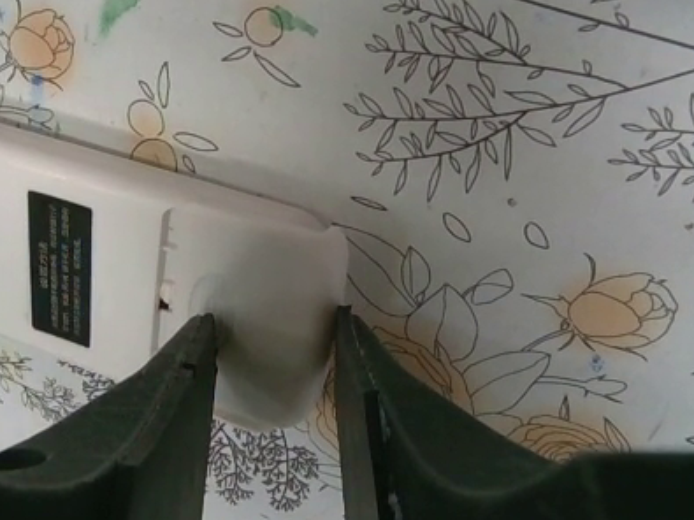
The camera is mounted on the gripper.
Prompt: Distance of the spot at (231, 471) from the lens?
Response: 7.3 inches

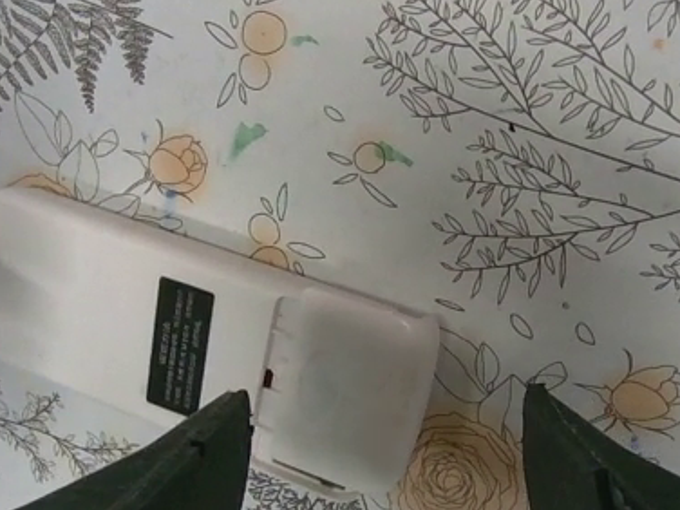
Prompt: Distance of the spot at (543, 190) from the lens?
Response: 6.6 inches

